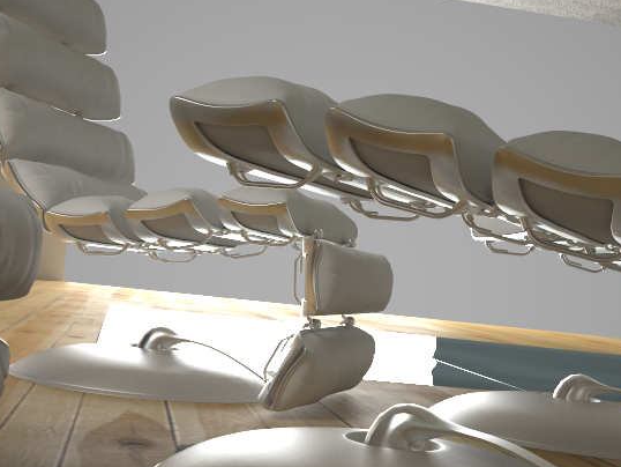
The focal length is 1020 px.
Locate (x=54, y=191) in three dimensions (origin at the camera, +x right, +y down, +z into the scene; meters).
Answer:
(-0.46, -0.08, 1.83)

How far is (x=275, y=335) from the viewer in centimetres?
380

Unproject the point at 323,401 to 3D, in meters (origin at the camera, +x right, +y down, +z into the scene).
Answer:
(0.03, 0.33, 1.98)

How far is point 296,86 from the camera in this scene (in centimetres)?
100

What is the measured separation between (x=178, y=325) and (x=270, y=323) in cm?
92

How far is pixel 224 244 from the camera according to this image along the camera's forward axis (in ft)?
6.97

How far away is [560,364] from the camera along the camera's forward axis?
3.90m

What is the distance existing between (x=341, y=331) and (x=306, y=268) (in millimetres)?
359

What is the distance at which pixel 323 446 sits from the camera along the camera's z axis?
1.09 meters

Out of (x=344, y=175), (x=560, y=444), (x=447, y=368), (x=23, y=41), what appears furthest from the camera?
(x=447, y=368)

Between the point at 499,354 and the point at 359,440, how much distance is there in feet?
10.1

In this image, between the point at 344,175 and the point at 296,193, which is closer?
the point at 344,175

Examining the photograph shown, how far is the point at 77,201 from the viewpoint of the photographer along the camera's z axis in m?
1.80

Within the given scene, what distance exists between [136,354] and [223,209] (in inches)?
14.6

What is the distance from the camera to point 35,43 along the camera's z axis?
197 centimetres

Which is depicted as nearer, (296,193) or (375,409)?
(296,193)

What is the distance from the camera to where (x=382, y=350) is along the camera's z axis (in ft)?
11.8

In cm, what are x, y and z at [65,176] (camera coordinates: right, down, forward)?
(-45, -11, 189)

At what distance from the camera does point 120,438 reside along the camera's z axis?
4.44ft

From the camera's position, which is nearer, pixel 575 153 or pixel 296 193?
pixel 575 153

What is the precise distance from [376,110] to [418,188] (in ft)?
0.67

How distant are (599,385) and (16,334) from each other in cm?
155

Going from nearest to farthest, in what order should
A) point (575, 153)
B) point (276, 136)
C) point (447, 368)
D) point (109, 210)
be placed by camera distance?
point (575, 153), point (276, 136), point (109, 210), point (447, 368)
